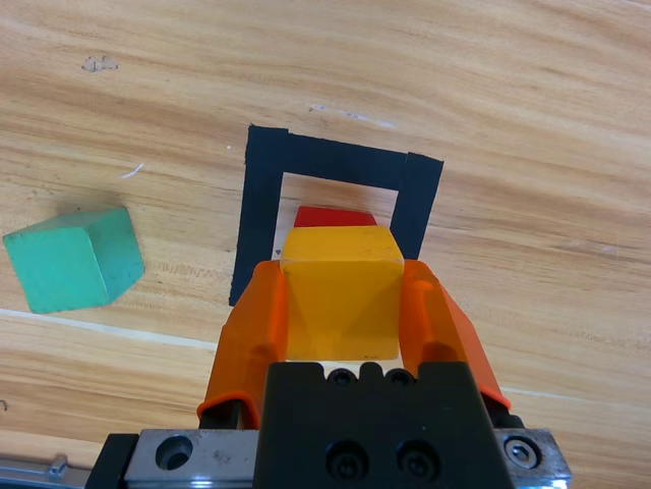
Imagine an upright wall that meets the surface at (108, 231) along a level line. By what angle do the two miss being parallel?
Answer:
0°
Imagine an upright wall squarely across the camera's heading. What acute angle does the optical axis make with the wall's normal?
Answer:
73°
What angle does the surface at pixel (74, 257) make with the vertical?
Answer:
89°
